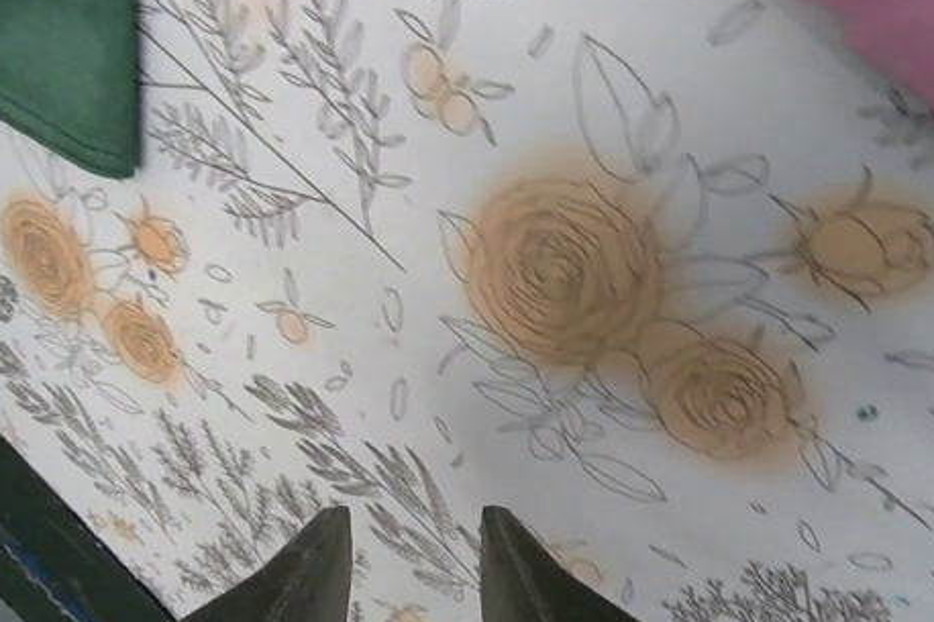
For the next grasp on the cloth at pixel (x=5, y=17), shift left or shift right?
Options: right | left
left
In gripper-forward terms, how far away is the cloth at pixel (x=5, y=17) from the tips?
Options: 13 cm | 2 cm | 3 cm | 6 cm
13 cm
